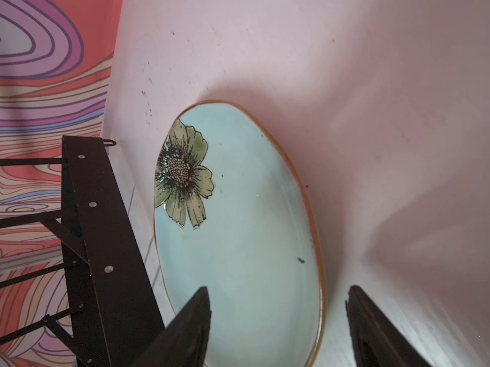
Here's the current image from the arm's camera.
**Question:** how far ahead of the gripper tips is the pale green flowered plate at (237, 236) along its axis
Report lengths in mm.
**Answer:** Approximately 69 mm.

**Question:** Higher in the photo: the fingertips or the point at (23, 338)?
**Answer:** The fingertips are higher in the photo.

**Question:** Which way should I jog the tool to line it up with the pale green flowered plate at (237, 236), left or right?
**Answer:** The pale green flowered plate at (237, 236)? left.

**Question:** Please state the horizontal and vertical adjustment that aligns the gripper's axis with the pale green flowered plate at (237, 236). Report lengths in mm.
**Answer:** Go 28 mm to the left and 28 mm down.

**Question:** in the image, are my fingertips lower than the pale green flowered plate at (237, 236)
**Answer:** Yes.

